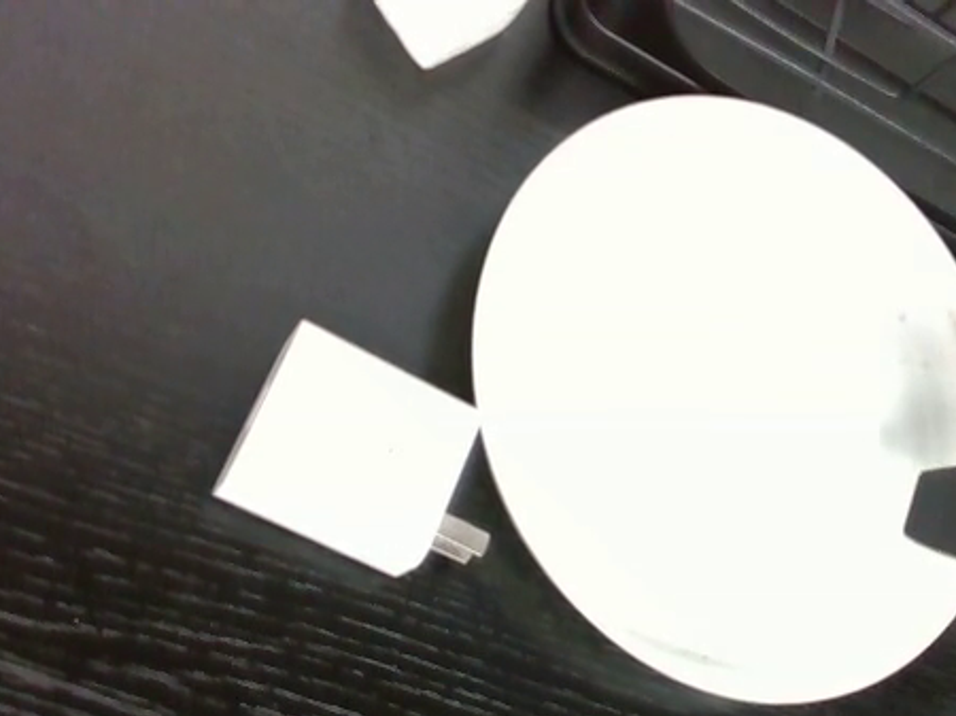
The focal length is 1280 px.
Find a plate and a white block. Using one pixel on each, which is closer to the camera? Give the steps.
Plate: at (729, 338), depth ~ 42.1 cm
White block: at (351, 451), depth ~ 33.0 cm
Depths: 33.0 < 42.1
Closer to the camera: white block
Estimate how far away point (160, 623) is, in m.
0.328
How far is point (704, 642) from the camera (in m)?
0.391
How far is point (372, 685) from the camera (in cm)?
34.8
